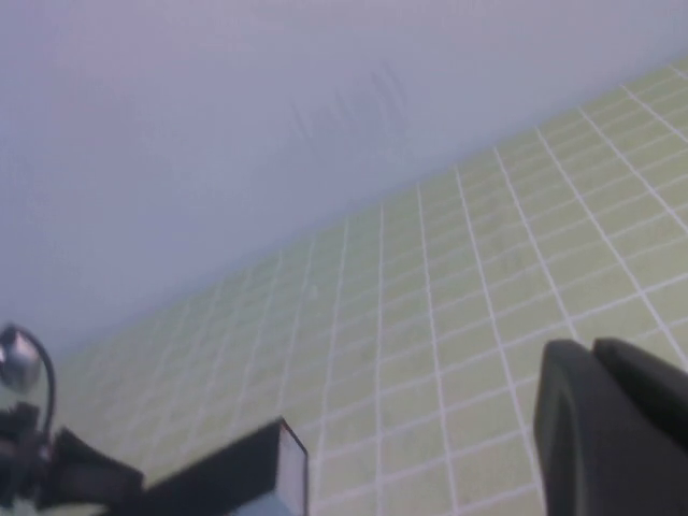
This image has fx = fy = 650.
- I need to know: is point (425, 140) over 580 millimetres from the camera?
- Yes.
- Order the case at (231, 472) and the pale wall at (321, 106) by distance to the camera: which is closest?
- The case.
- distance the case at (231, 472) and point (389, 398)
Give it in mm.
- 125 millimetres.
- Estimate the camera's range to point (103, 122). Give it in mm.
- 765 millimetres.
